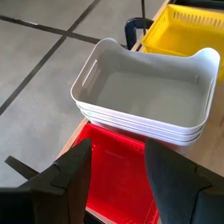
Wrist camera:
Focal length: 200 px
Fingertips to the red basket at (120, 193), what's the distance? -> 285 mm.
